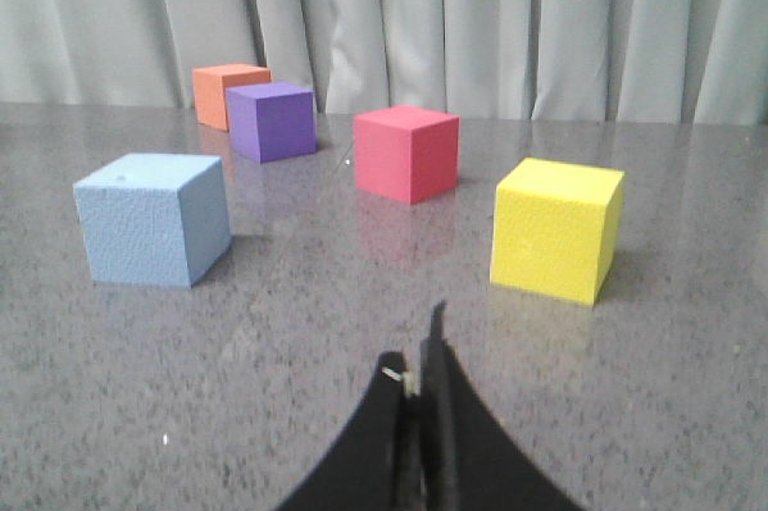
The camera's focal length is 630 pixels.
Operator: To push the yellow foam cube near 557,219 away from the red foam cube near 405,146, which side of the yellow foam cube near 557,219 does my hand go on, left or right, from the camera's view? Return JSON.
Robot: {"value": "left"}
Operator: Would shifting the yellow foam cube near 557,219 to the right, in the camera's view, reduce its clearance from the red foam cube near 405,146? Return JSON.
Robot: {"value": "no"}
